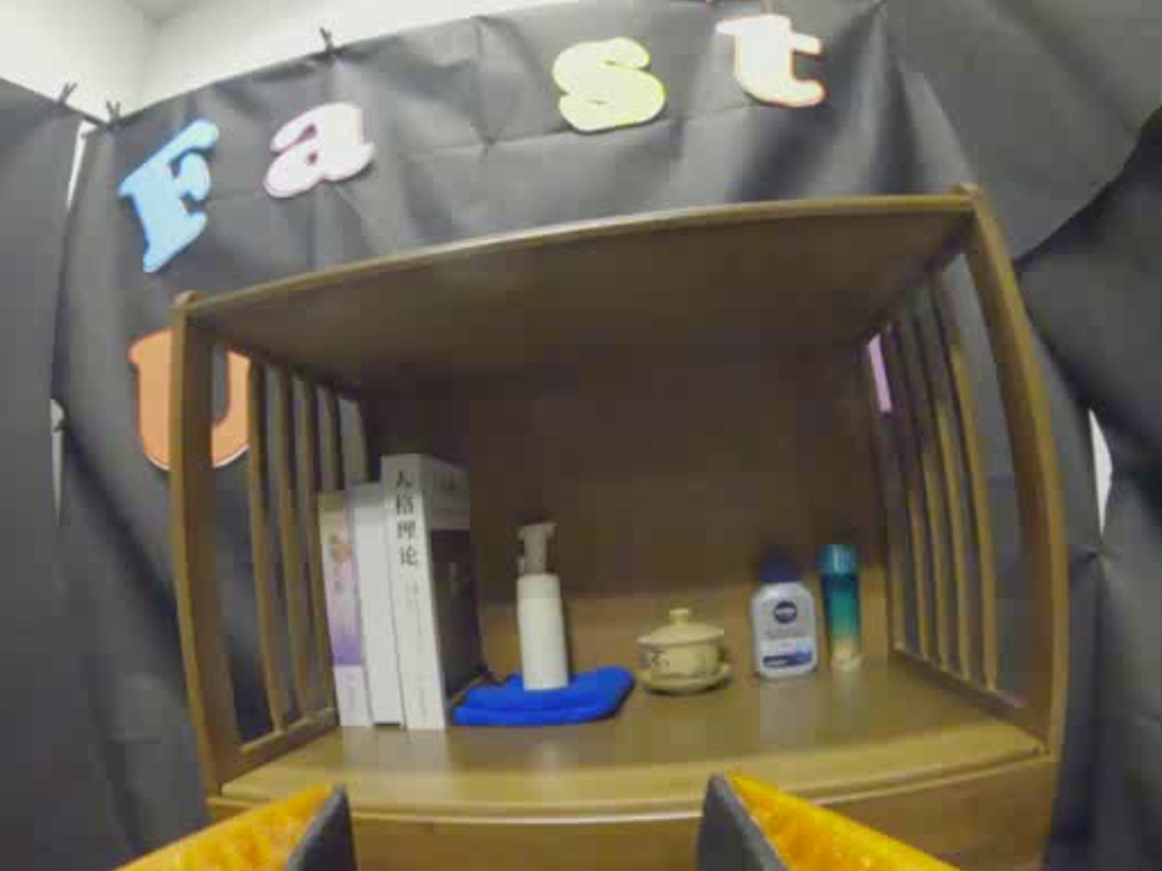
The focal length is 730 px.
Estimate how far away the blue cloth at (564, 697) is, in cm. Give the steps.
Actual span: about 15.6 cm
Opposite edges: (456, 711), (630, 690)
Apparent span = sqrt((630 - 456)^2 + (711 - 690)^2) = 175 px
Distance from the camera = focal length * actual span / apparent span = 730 * 15.6 / 175 = 65.1 cm
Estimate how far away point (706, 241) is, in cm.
41.7
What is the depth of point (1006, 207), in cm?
85.0
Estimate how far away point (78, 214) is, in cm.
116.8
